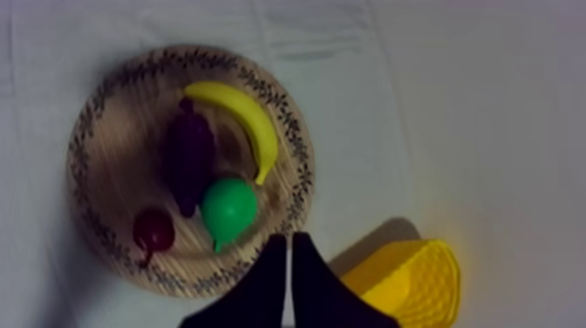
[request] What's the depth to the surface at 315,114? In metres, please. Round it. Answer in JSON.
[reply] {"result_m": 0.46}
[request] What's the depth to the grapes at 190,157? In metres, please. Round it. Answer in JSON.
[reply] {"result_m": 0.33}
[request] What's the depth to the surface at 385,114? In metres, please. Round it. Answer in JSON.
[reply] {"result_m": 0.52}
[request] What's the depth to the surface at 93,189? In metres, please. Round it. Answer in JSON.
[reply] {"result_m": 0.32}
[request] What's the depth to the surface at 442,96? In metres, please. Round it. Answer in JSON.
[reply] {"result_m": 0.47}
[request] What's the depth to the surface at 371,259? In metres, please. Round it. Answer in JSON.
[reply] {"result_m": 0.47}
